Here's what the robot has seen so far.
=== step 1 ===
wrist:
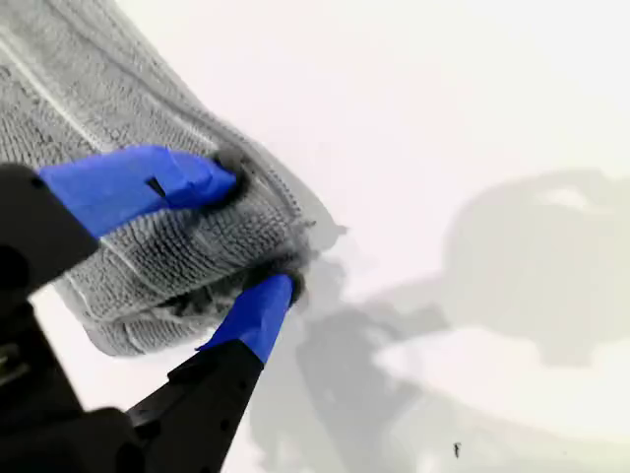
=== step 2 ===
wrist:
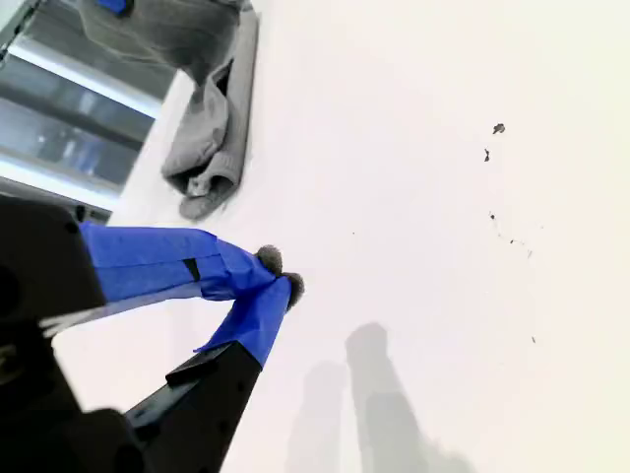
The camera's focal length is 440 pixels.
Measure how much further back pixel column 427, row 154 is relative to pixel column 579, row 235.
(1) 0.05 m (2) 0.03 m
1
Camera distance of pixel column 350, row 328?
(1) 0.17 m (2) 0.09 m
1
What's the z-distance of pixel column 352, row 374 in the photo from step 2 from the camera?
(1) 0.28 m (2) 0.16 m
2
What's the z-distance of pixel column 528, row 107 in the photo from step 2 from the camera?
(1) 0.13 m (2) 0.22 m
1
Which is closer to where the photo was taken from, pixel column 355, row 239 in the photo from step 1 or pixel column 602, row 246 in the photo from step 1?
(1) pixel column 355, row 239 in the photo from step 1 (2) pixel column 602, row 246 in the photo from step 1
2
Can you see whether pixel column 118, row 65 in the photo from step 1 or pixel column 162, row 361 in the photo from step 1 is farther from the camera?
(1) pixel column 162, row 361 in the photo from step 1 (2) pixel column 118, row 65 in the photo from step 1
1
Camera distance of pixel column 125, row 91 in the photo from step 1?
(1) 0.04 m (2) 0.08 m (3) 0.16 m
3
